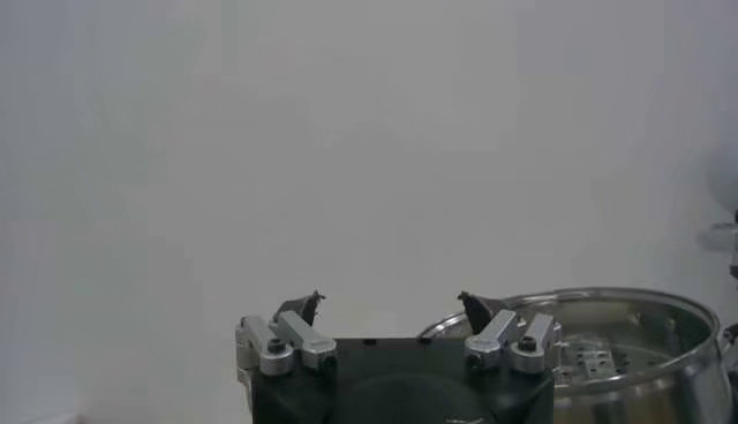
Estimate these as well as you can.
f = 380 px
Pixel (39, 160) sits 26 inches from the camera.
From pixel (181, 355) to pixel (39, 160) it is 17 inches.
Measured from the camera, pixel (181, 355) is 28 inches away.
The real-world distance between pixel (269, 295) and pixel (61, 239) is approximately 15 inches.
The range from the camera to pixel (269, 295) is 28 inches.
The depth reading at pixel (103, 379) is 27 inches.
